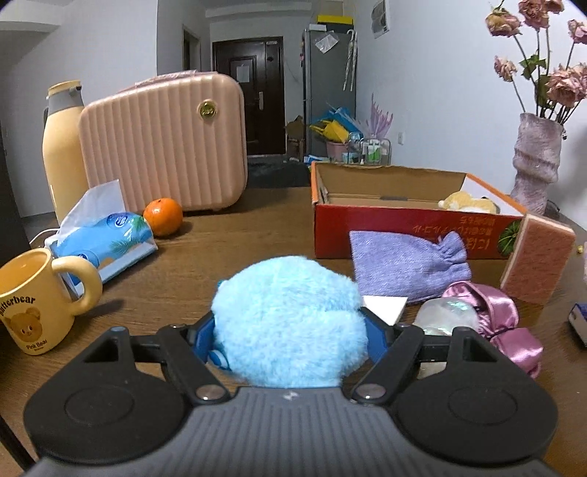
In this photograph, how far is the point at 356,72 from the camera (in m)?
2.466

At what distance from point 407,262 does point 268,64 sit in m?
4.703

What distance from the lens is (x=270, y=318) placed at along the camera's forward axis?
0.118 meters

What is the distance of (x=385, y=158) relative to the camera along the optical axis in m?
1.928

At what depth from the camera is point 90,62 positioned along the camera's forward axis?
174.3 cm

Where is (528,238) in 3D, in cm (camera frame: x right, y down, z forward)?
(25.1, -0.7, 21.1)

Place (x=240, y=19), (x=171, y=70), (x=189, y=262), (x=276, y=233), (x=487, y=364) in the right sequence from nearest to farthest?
(x=487, y=364)
(x=189, y=262)
(x=276, y=233)
(x=171, y=70)
(x=240, y=19)

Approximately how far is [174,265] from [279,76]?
4.607 metres

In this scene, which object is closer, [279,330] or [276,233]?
[279,330]

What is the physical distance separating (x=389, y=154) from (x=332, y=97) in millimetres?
1194

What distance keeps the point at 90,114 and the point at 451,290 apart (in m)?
0.567

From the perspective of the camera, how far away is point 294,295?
12.8cm

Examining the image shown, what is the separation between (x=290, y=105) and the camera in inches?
166.93

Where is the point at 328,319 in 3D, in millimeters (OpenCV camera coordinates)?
(17, 34, 123)

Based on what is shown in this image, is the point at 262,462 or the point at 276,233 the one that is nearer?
the point at 262,462

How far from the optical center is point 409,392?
0.056m

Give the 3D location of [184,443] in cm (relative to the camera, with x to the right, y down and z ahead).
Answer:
(-2.1, 3.9, 4.0)

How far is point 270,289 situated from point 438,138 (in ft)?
4.907

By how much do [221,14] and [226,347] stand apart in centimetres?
489.9

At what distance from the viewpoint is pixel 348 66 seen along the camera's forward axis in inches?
96.64

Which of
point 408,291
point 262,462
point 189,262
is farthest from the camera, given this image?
point 189,262

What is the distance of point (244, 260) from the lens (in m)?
0.332

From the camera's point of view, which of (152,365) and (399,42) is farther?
(399,42)
